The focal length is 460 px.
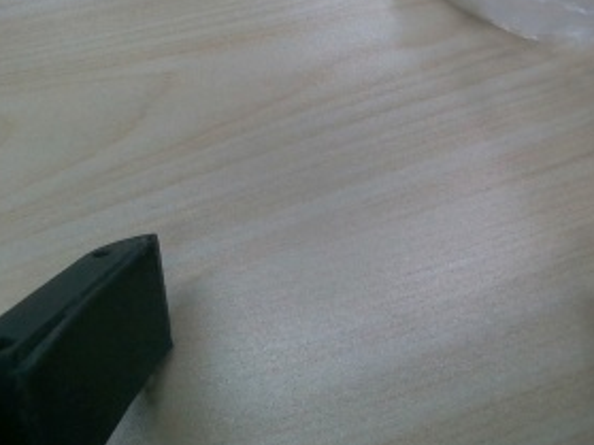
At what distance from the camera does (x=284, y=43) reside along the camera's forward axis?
0.579ft

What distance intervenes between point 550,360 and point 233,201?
0.345ft

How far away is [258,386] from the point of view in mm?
126

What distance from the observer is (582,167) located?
0.146 meters

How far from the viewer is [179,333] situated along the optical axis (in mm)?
134

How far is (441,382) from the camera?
0.402 ft

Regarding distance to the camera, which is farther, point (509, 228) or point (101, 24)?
point (101, 24)

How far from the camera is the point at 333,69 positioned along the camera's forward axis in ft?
0.558

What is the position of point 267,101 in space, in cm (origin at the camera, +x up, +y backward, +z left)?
(4.3, -16.6, 1.0)

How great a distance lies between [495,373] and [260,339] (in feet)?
0.215

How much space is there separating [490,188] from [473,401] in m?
0.067

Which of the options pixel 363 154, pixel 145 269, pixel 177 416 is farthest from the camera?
pixel 363 154

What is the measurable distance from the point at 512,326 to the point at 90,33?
0.183m

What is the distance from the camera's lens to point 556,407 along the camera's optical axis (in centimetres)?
11.7

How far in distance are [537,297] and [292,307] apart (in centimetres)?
7.2

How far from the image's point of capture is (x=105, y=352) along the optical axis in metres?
0.078

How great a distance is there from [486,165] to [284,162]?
68 mm

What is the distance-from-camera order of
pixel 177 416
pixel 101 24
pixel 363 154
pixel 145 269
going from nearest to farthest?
pixel 145 269 → pixel 177 416 → pixel 363 154 → pixel 101 24

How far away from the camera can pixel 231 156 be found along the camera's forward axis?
0.157 metres

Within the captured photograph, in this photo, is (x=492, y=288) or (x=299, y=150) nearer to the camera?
(x=492, y=288)

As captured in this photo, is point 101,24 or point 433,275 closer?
point 433,275

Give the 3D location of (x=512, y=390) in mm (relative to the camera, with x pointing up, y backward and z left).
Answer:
(-46, -120, -58)

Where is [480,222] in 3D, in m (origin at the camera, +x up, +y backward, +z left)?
(0.000, -0.141, -0.058)
